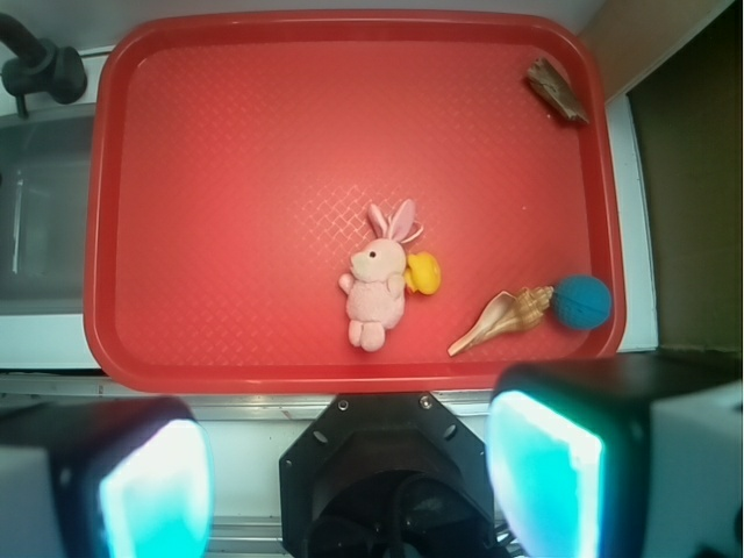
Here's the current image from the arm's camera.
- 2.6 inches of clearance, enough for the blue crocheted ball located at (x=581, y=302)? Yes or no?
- yes
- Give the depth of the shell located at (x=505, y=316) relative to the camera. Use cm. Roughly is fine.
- 30 centimeters
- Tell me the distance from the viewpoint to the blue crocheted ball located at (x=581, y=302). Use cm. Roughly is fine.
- 29 centimeters
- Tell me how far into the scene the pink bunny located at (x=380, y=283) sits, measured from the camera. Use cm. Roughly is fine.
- 30 centimeters
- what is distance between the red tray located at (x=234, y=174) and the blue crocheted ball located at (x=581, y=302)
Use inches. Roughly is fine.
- 12 inches
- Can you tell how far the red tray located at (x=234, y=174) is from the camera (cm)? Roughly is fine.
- 33 centimeters
